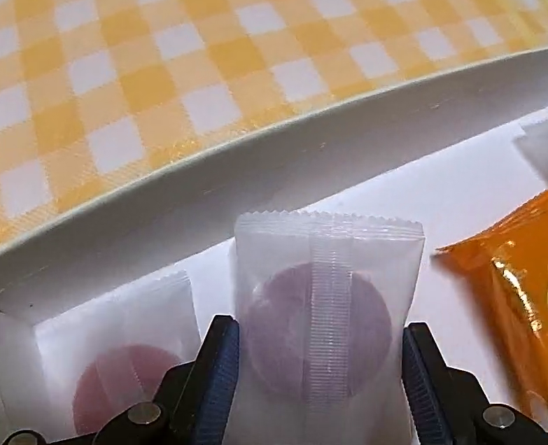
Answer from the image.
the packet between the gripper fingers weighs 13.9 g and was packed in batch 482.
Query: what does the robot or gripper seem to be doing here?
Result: picking up a wrapped packet
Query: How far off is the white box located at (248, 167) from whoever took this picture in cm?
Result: 11.4
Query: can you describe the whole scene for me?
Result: a black gripper is positioned around a clear-ish packet with a round pinkish-purple thing inside, in a white box or tray. a similar packet sits to the left and a shiny orange wrapper is on the right. behind the box there's a yellow and white checked cloth.
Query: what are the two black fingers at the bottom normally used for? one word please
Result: gripping
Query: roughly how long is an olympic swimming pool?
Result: an olympic swimming pool is 50 metres long.
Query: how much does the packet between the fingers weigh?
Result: it weighs 13.9 g.
